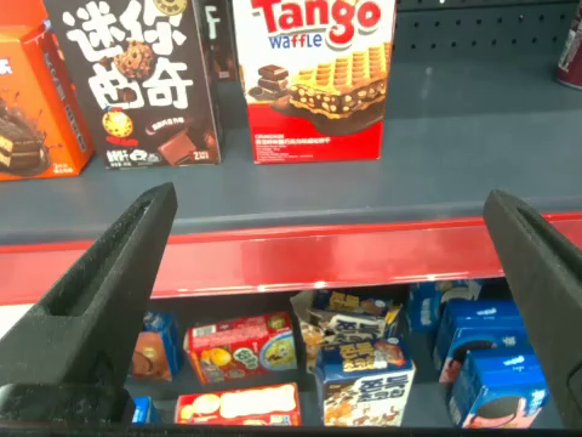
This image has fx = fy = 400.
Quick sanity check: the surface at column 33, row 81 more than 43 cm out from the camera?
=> no
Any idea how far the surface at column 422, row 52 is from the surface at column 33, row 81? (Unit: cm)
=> It comes to 40.1 cm.
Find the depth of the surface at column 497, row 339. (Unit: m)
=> The surface at column 497, row 339 sits about 0.510 m away.
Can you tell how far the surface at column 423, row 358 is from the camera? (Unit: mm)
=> Estimated at 593 mm.
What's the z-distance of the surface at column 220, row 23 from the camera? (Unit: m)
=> The depth is 0.401 m.
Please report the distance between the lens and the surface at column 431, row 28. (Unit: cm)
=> Estimated at 45.6 cm.
